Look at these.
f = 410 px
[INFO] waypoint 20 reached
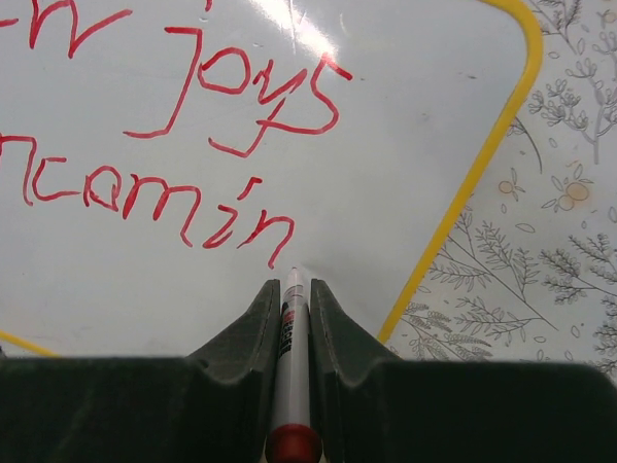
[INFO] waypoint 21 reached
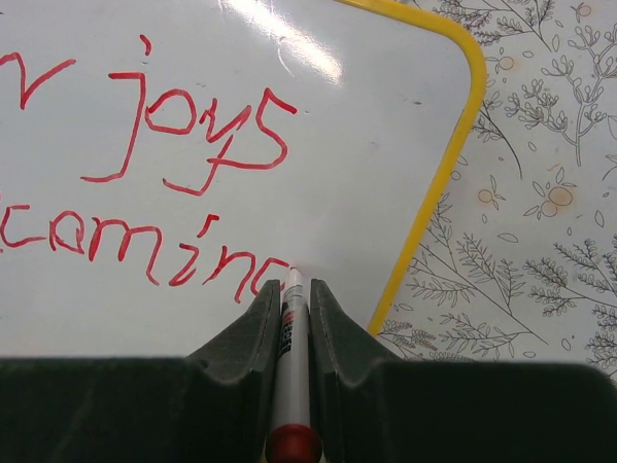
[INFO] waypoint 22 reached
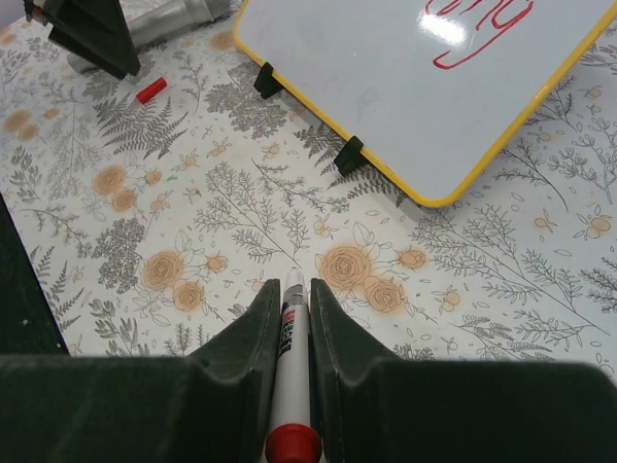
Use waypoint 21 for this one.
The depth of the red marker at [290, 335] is 0.109 m.
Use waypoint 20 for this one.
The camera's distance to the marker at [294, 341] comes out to 0.105 m.
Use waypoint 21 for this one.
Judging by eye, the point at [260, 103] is 0.174 m from the camera.
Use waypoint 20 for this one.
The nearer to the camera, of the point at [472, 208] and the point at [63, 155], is the point at [63, 155].
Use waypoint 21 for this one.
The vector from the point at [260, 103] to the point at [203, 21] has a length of 0.040 m.
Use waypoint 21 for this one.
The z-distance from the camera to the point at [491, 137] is 0.263 m.
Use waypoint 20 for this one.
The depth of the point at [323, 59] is 0.174 m.
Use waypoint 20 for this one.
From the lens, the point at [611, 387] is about 0.034 m away.
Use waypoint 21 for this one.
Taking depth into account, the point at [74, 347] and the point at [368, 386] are 0.237 m apart.
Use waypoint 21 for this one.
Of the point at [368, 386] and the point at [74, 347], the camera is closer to the point at [368, 386].
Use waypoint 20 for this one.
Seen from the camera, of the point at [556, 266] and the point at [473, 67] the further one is the point at [556, 266].
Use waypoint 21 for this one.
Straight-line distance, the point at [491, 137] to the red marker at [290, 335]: 0.216 m.
